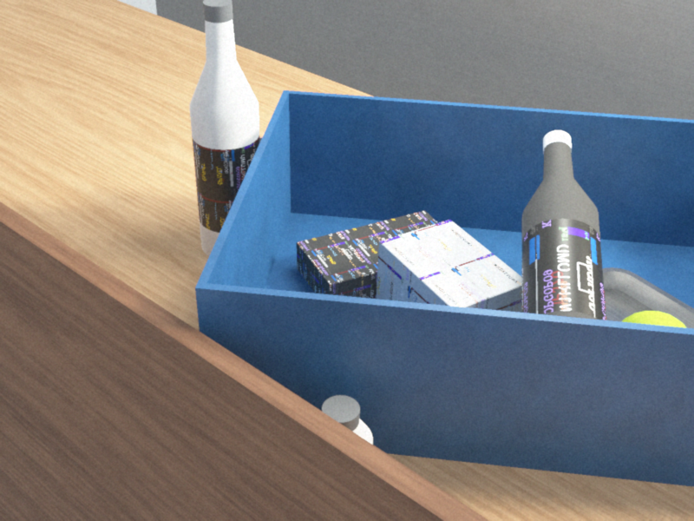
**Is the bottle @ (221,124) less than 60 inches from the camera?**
yes

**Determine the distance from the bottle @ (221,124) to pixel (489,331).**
approximately 15.7 inches

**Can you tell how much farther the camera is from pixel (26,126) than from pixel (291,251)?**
approximately 10.4 inches

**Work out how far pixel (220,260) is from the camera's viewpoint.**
approximately 29.6 inches

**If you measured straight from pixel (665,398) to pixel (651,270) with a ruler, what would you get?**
approximately 13.9 inches

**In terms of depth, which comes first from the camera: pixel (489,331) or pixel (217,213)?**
pixel (489,331)

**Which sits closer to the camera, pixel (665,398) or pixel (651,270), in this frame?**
pixel (665,398)

